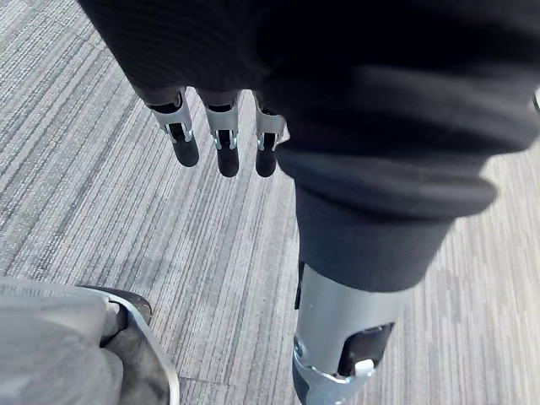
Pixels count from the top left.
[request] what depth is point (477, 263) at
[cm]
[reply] 87.1 centimeters
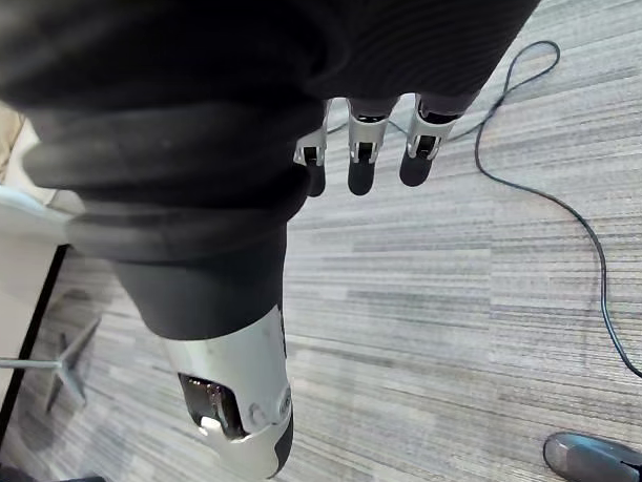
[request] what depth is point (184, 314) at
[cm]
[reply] 6.6 centimeters
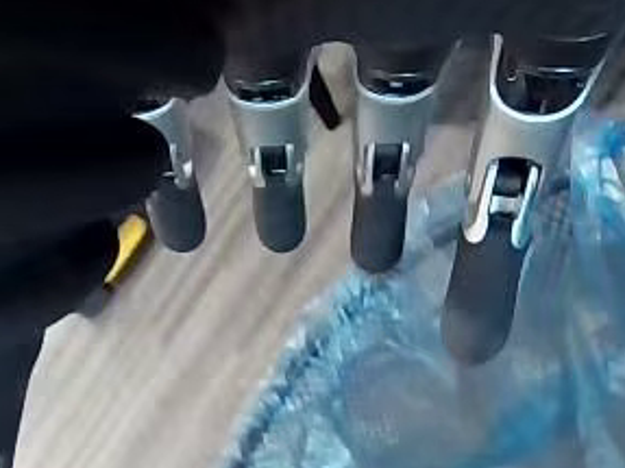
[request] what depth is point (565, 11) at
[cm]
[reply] 9.0 centimeters
